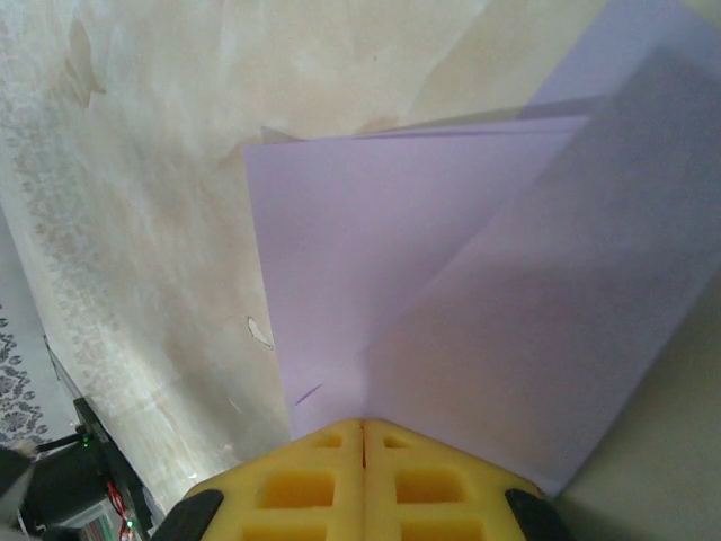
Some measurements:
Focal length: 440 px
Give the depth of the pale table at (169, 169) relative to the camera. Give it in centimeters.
13.1
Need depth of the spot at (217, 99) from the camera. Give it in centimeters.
10.0
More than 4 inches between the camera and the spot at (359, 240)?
Nope.
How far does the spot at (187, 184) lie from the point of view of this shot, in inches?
4.9
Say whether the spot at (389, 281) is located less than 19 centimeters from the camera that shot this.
Yep.
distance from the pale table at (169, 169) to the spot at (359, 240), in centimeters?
8.1
